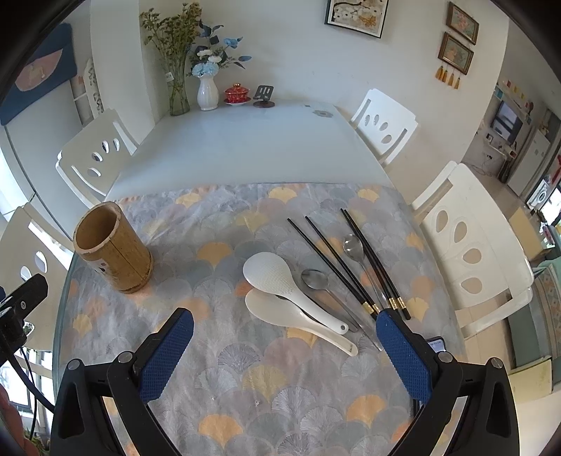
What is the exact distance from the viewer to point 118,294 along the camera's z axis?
0.282 metres

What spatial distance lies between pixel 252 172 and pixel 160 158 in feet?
0.970

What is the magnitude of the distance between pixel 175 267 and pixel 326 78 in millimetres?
993

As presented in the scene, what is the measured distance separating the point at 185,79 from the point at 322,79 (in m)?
0.609

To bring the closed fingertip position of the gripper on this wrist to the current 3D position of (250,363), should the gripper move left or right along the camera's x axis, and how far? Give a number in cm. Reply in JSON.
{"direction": "left", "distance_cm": 4.2}

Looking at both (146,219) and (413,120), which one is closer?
(146,219)

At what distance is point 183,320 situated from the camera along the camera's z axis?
0.311 ft

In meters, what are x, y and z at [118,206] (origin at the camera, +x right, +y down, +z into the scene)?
(-0.229, -0.060, 0.235)

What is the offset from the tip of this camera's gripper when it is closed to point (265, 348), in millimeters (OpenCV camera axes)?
(-23, 95, 136)

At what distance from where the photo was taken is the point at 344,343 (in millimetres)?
266

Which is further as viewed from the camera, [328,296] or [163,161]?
[163,161]

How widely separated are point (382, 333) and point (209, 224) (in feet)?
1.129

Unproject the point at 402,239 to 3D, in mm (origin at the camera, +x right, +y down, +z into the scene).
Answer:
(242, -20, 386)

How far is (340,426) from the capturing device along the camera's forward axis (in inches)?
8.03

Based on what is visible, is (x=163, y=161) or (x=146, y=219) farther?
(x=163, y=161)

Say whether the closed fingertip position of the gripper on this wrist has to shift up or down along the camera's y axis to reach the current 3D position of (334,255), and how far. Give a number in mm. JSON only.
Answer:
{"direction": "up", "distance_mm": 26}

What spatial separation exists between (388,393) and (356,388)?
52 mm

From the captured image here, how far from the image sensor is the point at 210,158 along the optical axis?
0.512m

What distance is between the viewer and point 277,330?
281 mm

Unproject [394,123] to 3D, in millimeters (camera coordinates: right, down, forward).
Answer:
(387, -432, 576)

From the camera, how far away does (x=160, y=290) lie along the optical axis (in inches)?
11.68

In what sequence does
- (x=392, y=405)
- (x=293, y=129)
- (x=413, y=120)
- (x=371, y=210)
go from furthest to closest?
(x=293, y=129) → (x=413, y=120) → (x=371, y=210) → (x=392, y=405)

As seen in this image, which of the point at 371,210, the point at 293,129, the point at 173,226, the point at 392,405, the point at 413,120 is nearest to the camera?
the point at 392,405

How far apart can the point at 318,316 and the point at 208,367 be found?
0.165 m

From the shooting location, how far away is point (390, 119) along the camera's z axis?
0.592m

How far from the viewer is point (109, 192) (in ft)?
1.422

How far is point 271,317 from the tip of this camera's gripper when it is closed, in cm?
17.1
